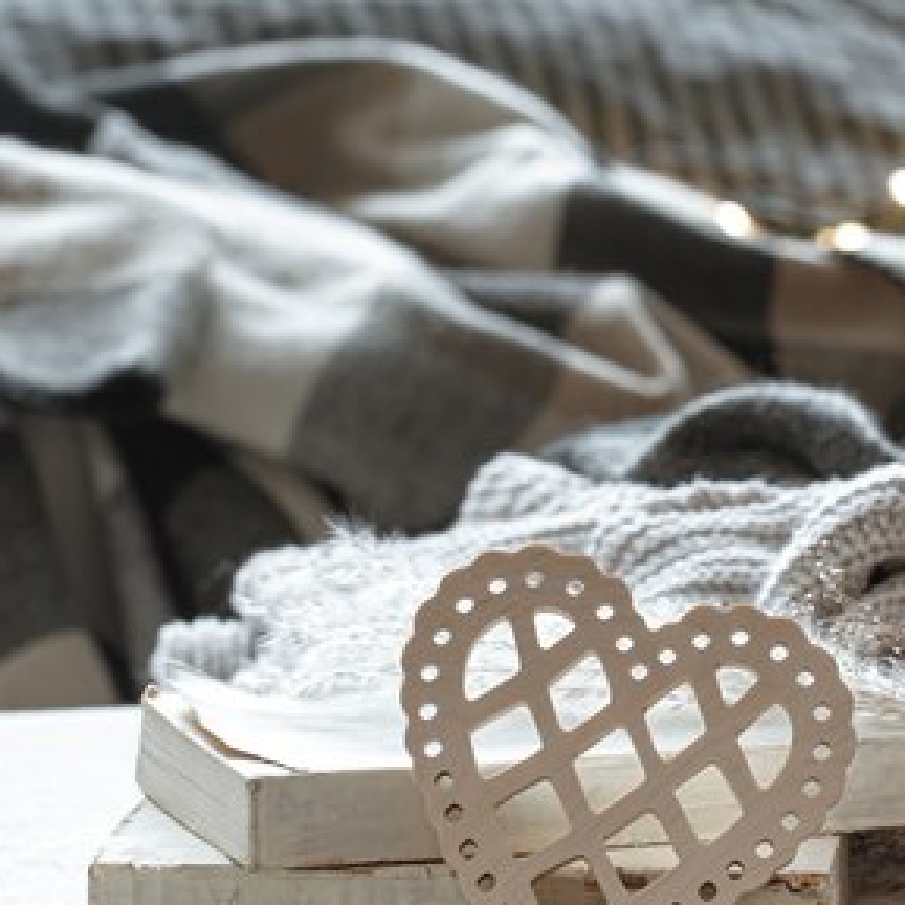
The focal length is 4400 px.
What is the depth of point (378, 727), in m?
1.088
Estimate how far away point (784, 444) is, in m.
1.368
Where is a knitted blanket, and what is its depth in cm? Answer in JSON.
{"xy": [831, 545], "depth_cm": 116.0}
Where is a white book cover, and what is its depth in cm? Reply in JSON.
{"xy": [375, 793], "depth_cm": 104.3}
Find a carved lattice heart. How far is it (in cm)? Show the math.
Position in the image: (586, 711)
Endpoints: (403, 696), (824, 812)
Size in pixels = √((824 − 403)² + (812 − 696)²) = 437 px
Real size ≈ 10.3 cm
Depth = focal length × real size / size in pixels = 4400 × 10.3 / 437 = 103.7 cm
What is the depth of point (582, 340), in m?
1.766
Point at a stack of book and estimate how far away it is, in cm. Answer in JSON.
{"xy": [384, 878], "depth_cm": 104.3}
